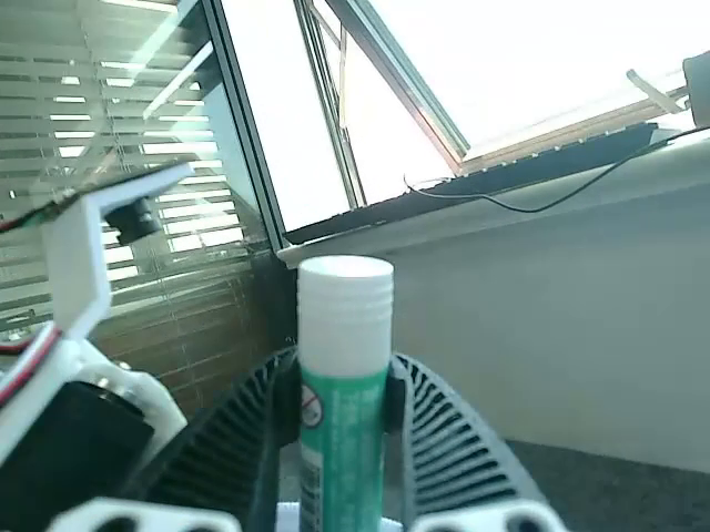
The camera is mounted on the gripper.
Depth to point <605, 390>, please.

44.8 centimetres

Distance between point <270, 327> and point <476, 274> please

31.1 centimetres

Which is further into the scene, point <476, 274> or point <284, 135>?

point <284, 135>

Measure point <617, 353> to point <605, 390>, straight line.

4.2 centimetres

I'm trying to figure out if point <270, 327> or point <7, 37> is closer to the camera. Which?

point <7, 37>

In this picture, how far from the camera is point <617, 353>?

42.9 centimetres

